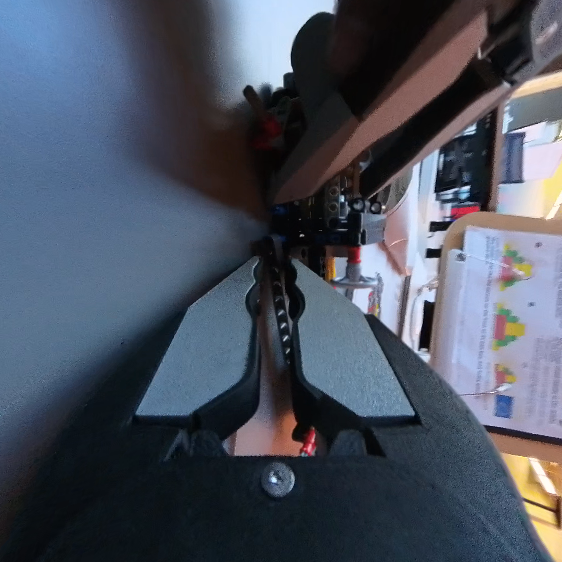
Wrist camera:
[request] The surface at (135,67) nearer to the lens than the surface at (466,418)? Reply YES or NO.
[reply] NO
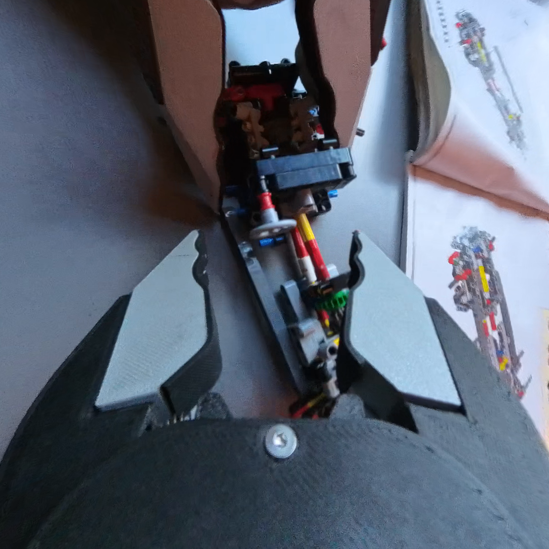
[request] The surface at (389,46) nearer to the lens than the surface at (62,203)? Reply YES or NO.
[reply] NO
